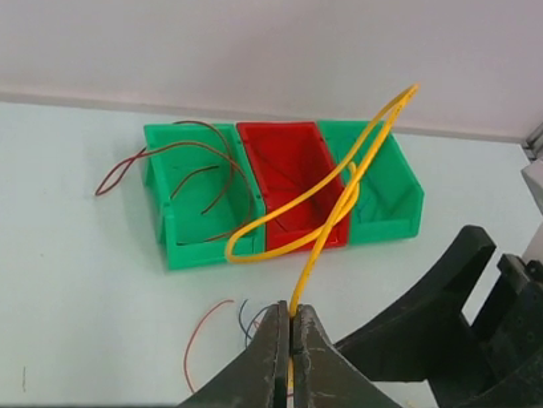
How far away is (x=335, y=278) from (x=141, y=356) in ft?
0.894

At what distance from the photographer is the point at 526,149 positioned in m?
1.042

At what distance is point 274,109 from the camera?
873 millimetres

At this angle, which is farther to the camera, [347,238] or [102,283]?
[347,238]

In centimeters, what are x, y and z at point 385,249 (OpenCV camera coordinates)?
(16.8, 6.7, 75.0)

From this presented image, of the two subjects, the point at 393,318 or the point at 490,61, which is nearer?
the point at 393,318

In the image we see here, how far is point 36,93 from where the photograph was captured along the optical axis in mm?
762

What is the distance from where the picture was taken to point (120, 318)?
581 millimetres

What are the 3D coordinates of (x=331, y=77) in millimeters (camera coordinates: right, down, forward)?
(96, -198, 837)

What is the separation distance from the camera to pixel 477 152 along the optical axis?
37.80 inches

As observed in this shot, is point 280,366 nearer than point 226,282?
Yes

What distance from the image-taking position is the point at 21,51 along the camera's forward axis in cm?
70.8

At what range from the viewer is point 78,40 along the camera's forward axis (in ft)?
2.326

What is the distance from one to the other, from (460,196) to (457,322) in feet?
2.053

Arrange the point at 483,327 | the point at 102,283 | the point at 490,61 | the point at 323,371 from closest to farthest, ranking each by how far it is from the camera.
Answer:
the point at 323,371
the point at 483,327
the point at 102,283
the point at 490,61

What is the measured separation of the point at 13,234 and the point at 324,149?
0.405 meters

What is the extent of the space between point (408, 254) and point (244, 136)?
29.3 cm

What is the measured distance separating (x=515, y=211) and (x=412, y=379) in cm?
68.6

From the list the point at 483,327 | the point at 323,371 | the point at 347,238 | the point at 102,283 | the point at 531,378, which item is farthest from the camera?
the point at 347,238

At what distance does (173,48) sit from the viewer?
744mm

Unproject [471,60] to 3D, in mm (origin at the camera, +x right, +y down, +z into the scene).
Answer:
(332, -236, 861)

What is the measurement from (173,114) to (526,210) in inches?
24.58

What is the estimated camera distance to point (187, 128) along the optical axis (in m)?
0.679
